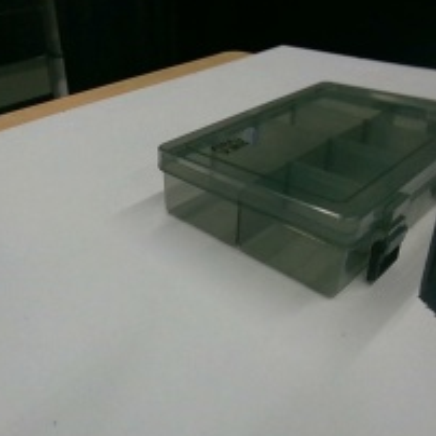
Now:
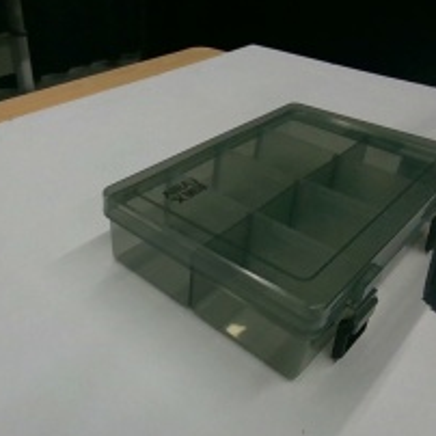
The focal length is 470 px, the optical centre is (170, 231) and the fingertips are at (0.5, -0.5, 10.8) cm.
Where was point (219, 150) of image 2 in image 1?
[258, 118]
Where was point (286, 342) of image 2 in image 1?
[326, 268]
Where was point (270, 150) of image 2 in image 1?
[305, 118]
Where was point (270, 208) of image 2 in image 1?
[307, 158]
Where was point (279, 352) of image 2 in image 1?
[320, 277]
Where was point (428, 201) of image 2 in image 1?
out of view
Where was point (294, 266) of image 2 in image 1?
[330, 194]
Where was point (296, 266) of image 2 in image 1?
[332, 194]
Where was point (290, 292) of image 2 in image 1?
[327, 209]
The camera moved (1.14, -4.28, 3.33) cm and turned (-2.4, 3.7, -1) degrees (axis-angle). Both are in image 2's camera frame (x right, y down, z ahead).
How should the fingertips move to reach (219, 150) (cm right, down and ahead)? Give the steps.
Same point in image 1: (258, 118)
Lens distortion: small
With the camera's turn undone = (258, 118) rotated by (2.4, -3.7, 1) degrees = (230, 100)
Disparity in y = 100 - 150 = -50 px
Pixels from centre = 100 - 231 = -131 px
Depth = (focal length · move down - pixels from centre · move ahead) / disparity = (470 · (-4.28) - (-131) · 3.33) / (-50) = (-2011.6 - (-436.23)) / (-50) = -1575.37 / (-50) = 31.5 cm
Right of the camera = (x - centre x) · depth / focal length = (219 - 170) · 31.5 / 470 = 3.3 cm
Down from the camera = (y - centre y) · depth / focal length = (150 - 231) · 31.5 / 470 = -5.4 cm
From the fingertips = (right, down, depth) - fingertips = (3.3, -5.4, 31.5) - (0.5, -0.5, 10.8) = (2.8, -4.9, 20.7) cm
Between the fingers? no
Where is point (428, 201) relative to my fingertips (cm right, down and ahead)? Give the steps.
Same point in image 1: out of view, so can't triangulate
Depth ≈ 25.3 cm
Right of the camera = (x - centre x) · depth / focal length = (428 - 170) · 25.3 / 470 = 13.9 cm
Down from the camera = (y - centre y) · depth / focal length = (201 - 231) · 25.3 / 470 = -1.6 cm
From the fingertips = (right, down, depth) - fingertips = (13.9, -1.6, 25.3) - (0.5, -0.5, 10.8) = (13.4, -1.1, 14.5) cm
Between the fingers? no
